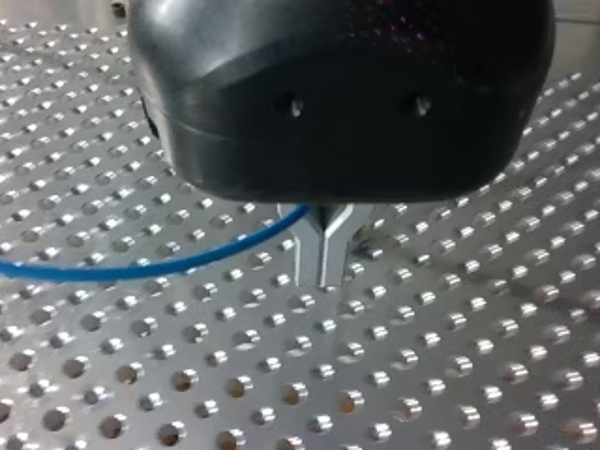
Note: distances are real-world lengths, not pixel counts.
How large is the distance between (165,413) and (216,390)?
0.02 meters

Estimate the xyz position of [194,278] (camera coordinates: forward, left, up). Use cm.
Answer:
(23.8, 4.5, -2.3)

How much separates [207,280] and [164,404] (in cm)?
5.6

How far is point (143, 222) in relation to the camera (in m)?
0.26

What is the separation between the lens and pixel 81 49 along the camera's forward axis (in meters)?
0.35

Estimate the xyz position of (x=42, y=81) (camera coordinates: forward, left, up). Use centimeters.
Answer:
(32.5, 14.8, 8.3)

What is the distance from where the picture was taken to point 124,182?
10.80 inches

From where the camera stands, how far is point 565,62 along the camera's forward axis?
373 millimetres

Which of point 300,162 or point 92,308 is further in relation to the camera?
point 92,308

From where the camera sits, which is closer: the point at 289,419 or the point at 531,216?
the point at 289,419

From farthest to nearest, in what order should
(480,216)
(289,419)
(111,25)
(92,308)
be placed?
(111,25) → (480,216) → (92,308) → (289,419)

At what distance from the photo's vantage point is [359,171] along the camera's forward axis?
0.289ft

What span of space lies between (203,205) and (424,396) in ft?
0.43

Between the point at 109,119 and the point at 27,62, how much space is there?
78mm

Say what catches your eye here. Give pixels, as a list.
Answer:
- blue cable (87,272)

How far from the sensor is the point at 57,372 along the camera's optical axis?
20.6 centimetres

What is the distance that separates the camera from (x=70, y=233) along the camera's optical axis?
25.1cm

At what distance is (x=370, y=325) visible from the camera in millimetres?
228
